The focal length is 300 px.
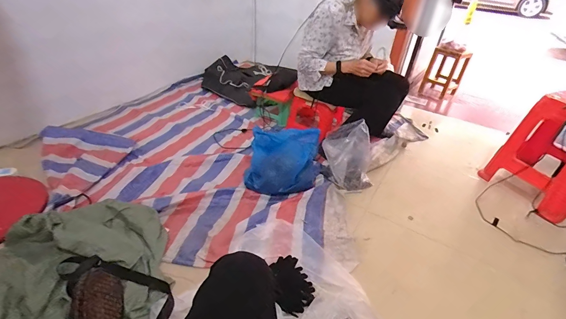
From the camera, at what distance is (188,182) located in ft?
4.934

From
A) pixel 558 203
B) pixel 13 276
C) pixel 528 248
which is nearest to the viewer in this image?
pixel 13 276

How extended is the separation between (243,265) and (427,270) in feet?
2.885

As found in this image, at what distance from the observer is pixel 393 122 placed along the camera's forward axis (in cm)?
218.3

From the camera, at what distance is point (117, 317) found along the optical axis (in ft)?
2.856

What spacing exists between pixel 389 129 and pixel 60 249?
6.180 feet

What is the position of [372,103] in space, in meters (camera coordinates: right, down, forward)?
(0.508, -0.318, 1.726)

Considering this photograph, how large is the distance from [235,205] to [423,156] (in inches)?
47.05

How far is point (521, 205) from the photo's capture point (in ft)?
5.019

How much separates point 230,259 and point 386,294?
0.827m

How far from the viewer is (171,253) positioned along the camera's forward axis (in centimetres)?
114.9

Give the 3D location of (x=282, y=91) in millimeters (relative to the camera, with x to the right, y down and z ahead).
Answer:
(-4, -430, 1918)

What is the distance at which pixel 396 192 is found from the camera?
1.567 metres

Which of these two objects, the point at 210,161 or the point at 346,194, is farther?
the point at 210,161

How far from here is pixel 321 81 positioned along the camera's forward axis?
5.375 feet

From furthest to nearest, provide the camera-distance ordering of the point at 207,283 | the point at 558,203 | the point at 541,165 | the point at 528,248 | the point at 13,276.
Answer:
the point at 541,165 > the point at 558,203 > the point at 528,248 > the point at 13,276 > the point at 207,283

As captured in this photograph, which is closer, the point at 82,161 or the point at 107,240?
the point at 107,240

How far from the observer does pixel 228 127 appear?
2147mm

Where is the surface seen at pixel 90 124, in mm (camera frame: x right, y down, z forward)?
(-1411, -252, 2218)

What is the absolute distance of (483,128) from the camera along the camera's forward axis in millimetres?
2290

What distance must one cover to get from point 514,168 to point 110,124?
8.818 feet

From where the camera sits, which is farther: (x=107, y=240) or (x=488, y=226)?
(x=488, y=226)

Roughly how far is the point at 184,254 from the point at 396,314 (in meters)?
0.815
